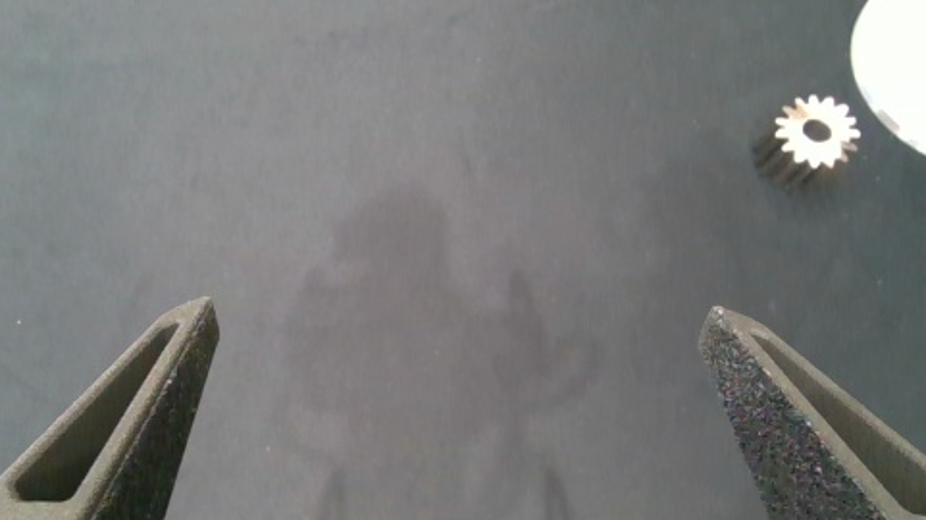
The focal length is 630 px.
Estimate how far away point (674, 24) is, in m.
0.375
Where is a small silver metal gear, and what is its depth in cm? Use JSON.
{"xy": [799, 151], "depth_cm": 32.4}
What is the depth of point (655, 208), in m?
0.348
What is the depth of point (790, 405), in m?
0.094
